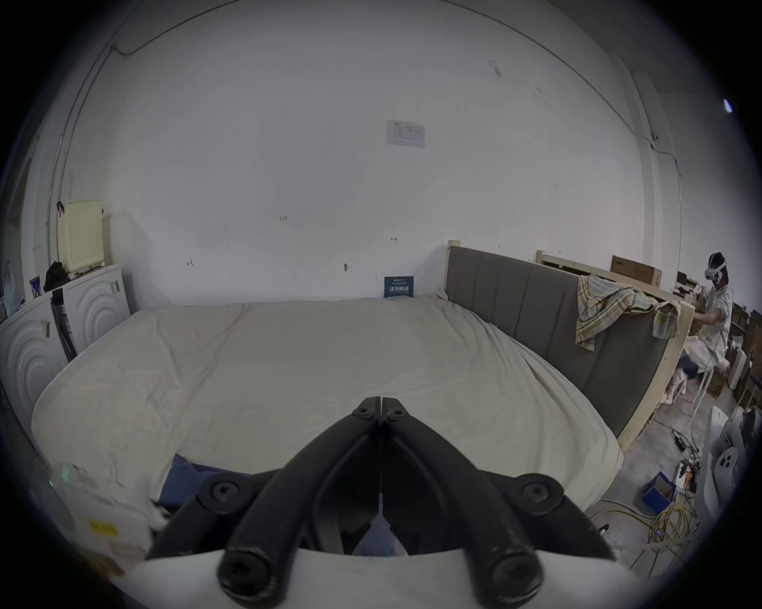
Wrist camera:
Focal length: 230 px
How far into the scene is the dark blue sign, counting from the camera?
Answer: 132.7 centimeters
